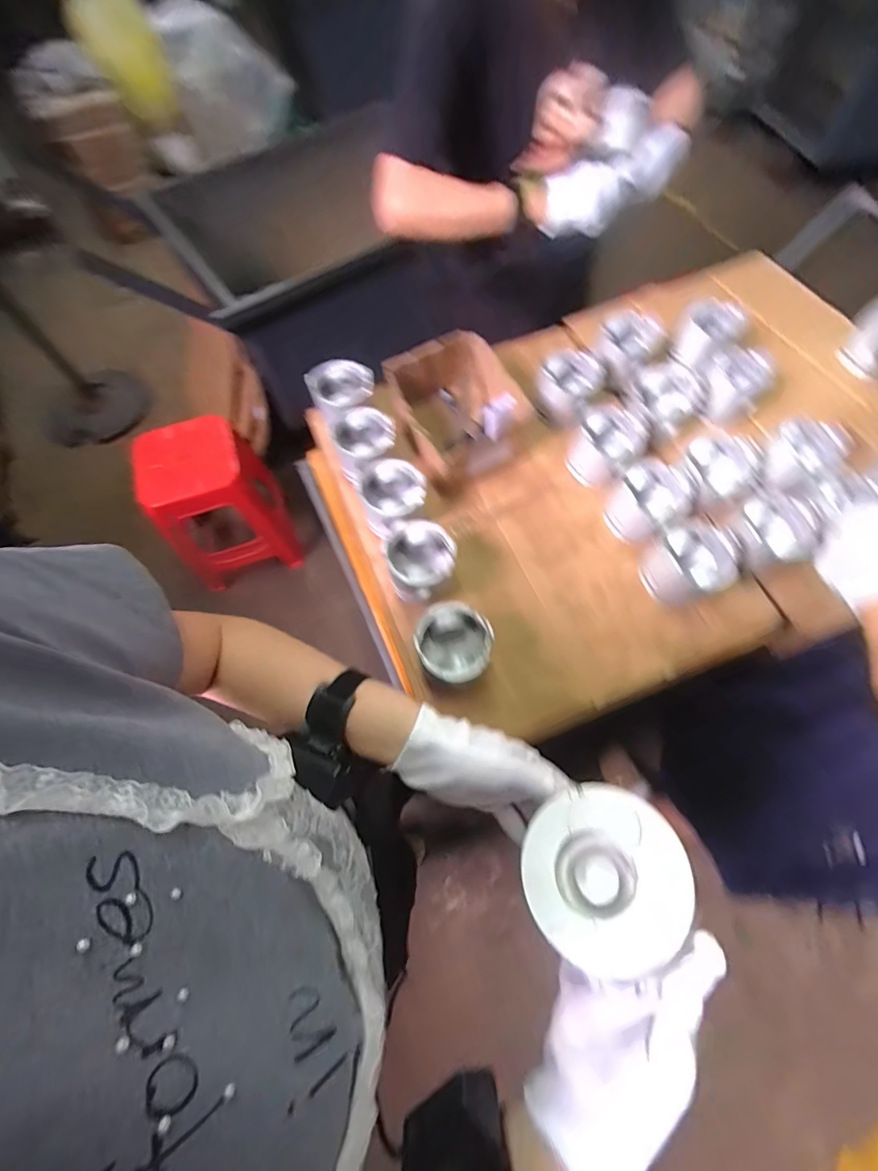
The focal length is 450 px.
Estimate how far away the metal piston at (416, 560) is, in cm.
63.4
